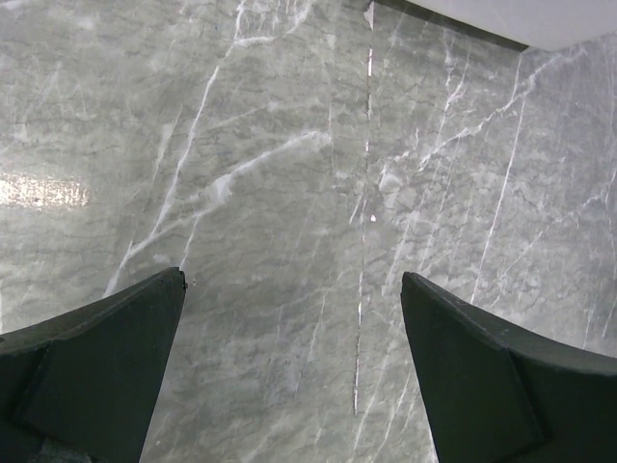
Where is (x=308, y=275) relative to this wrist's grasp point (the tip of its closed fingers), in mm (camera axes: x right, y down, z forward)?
(6, 11, 113)

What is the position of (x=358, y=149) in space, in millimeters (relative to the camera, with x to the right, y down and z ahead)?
(39, -64, 288)

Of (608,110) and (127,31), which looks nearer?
(127,31)

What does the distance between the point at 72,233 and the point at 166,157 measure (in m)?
0.064

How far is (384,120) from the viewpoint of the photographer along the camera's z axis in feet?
0.990

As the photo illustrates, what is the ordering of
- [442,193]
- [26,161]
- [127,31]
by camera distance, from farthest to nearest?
[442,193] > [127,31] > [26,161]

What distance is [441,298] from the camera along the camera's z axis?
111 millimetres

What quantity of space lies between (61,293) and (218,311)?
0.083 metres

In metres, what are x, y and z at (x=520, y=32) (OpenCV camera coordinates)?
(0.195, -0.185, 0.342)

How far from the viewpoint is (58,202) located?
7.44 inches

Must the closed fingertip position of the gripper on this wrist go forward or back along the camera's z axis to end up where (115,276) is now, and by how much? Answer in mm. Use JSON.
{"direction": "forward", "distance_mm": 52}

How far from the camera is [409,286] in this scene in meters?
0.139

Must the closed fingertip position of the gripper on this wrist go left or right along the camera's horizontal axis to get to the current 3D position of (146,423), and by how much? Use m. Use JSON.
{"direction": "left", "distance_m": 0.043}

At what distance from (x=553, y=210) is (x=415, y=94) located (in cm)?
24.1

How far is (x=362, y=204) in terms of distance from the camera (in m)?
0.288

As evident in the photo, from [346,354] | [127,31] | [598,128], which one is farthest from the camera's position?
[598,128]

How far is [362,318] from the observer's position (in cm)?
28.6

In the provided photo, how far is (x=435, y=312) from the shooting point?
0.110m

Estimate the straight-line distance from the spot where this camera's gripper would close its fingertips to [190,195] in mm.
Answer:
105

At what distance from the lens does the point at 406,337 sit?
1.010 feet

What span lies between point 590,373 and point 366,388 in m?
0.256

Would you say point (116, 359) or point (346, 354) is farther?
point (346, 354)

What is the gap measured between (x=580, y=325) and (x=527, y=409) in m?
0.500

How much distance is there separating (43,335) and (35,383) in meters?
0.015

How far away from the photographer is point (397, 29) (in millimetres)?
313

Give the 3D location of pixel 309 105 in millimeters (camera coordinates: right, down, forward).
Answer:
(2, -91, 267)

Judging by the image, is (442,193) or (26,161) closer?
(26,161)
